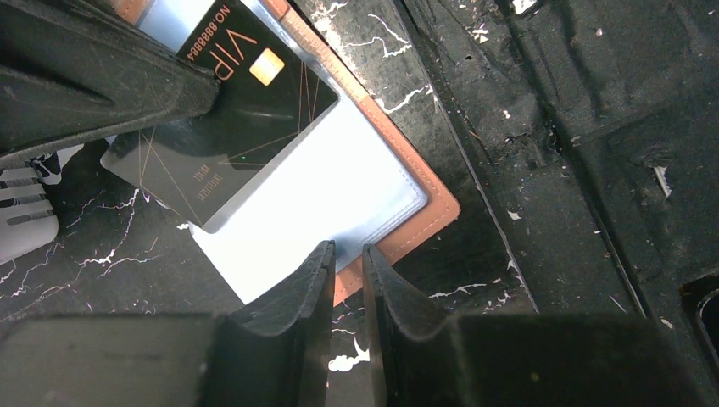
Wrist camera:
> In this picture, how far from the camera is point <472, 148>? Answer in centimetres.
The depth is 14.1 cm.
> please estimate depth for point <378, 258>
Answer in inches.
Roughly 4.8 in from the viewpoint.
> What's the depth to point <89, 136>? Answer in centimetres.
Estimated at 12.9 cm.
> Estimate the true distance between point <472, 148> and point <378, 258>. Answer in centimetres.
The distance is about 5.8 cm.
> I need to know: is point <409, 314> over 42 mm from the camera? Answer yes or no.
yes
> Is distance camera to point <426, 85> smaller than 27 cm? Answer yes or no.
yes
